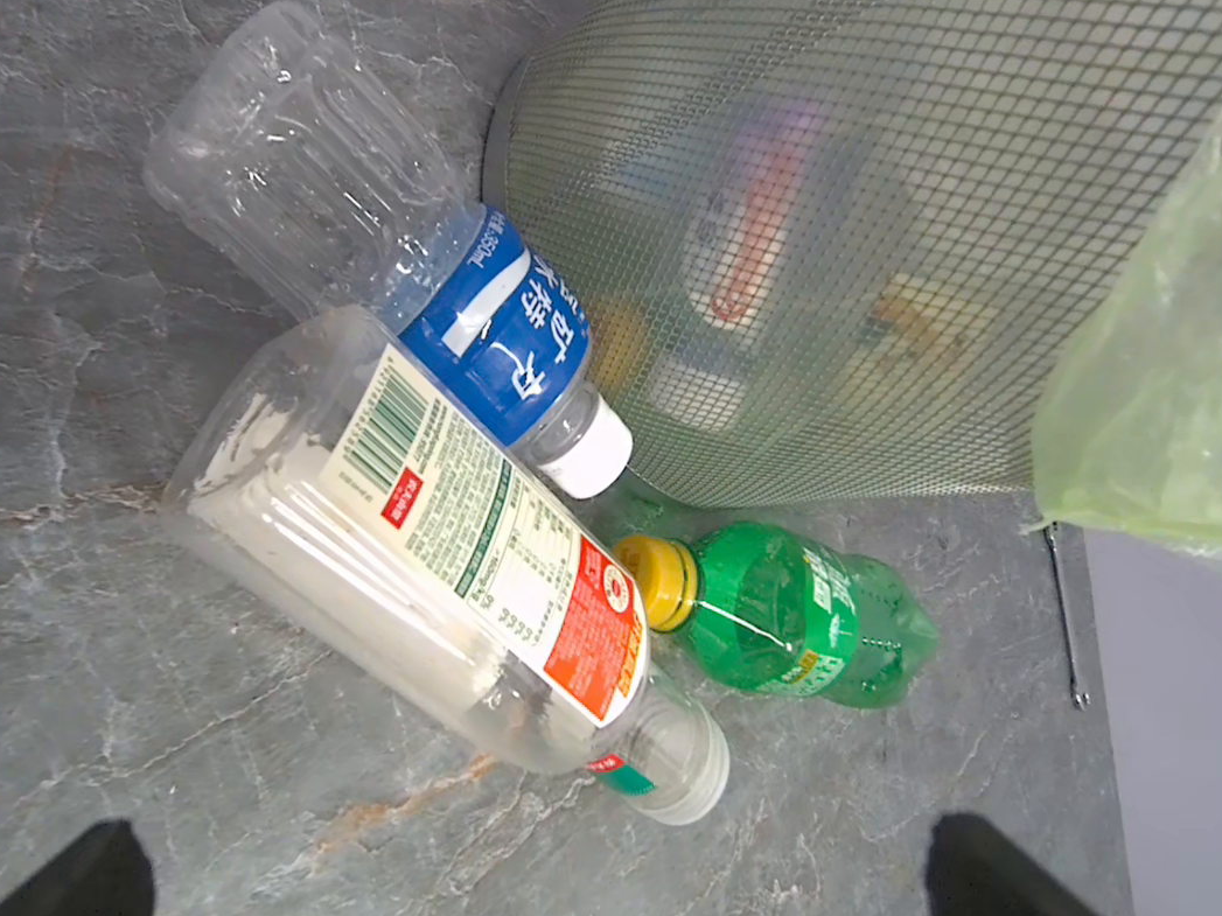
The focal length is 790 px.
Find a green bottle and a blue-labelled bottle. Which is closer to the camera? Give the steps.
Green bottle: at (798, 619), depth ≈ 29.0 cm
Blue-labelled bottle: at (300, 172), depth ≈ 19.3 cm
Compare the depths: 19.3 < 29.0
Closer to the camera: blue-labelled bottle
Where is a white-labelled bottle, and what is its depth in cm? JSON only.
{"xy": [347, 493], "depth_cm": 16.9}
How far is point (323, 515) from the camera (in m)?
0.17
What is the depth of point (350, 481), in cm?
17.0
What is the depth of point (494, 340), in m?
0.22
